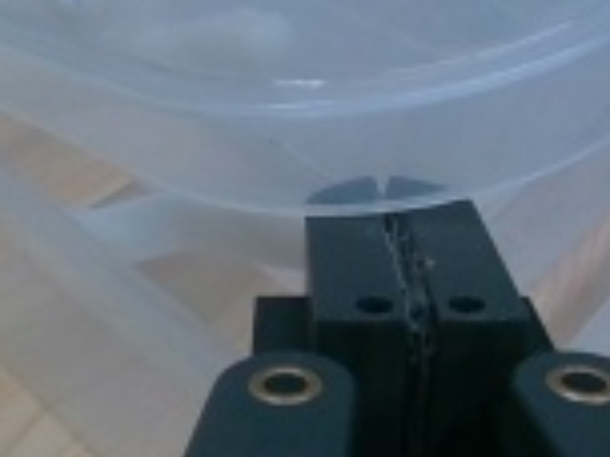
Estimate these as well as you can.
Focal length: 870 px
> Is the spot at pixel x=447, y=426 out past 200 millimeters from the camera? Answer yes or no.
No.
> Estimate the distance between the camera and the spot at pixel x=379, y=442. [mm] No need to be exact.
88 millimeters.
> Determine whether the spot at pixel x=411, y=442 is positioned at a distance of less than 39 millimeters from the camera. Answer yes or no.
No.
> Measure the spot at pixel x=411, y=442 to the spot at pixel x=34, y=358, straight line. [mm] No need to be exact.
164 millimeters.
> How far away from the viewer does the spot at pixel x=290, y=314 sit? [mm] No need to be exact.
99 millimeters.
> How far off is the spot at pixel x=431, y=294 from whoever took this picture? [mm] No need to be exact.
90 millimeters.
> how far the spot at pixel x=379, y=442 from the spot at pixel x=331, y=190
[mm] No need to be exact.
42 millimeters.
> The spot at pixel x=331, y=190 or the spot at pixel x=34, y=358: which one is farther away from the camera?
The spot at pixel x=34, y=358.
